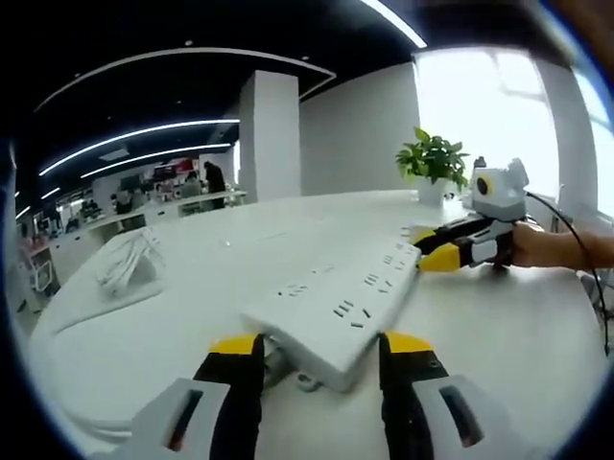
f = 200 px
quick check: the white desk at column 212, row 278 or the potted plant at column 434, row 163 closer to cam?
A) the white desk B) the potted plant
A
The power strip at column 338, row 302 — depth?
A) 2.4 inches B) 4.8 inches
B
does point column 355, row 319 sit closer to the lens than point column 275, row 114 does
A) Yes B) No
A
